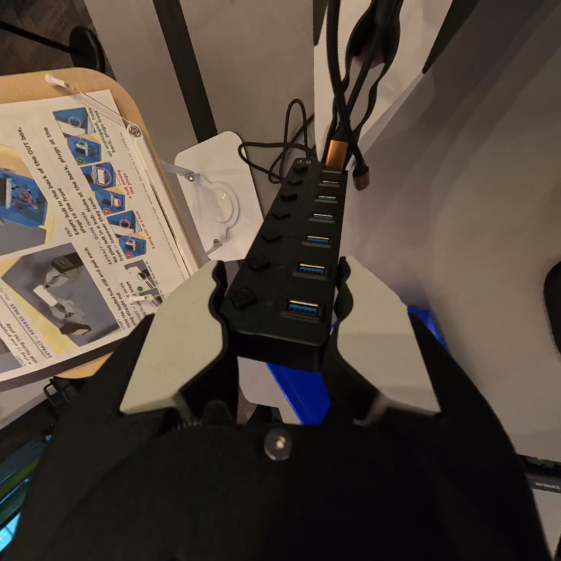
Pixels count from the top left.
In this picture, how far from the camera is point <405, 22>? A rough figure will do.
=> 13 cm.
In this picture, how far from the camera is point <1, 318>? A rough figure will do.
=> 28 cm.
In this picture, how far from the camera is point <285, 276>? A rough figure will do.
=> 10 cm.
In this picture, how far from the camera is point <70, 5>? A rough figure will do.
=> 126 cm.
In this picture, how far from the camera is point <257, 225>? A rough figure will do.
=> 45 cm.
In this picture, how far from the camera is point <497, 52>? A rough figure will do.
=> 26 cm.
